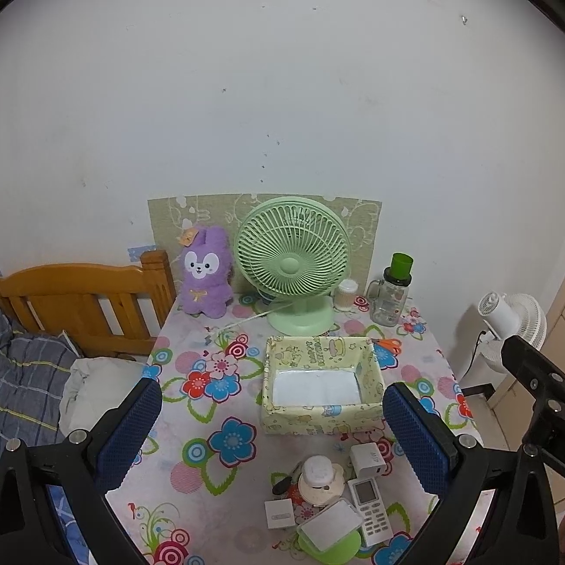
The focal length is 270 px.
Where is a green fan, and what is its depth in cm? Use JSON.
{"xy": [292, 244], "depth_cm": 44.0}
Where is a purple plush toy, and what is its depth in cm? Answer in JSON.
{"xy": [205, 291], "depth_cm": 64.0}
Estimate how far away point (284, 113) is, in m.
0.48
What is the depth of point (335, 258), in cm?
45.8
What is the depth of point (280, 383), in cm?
50.9
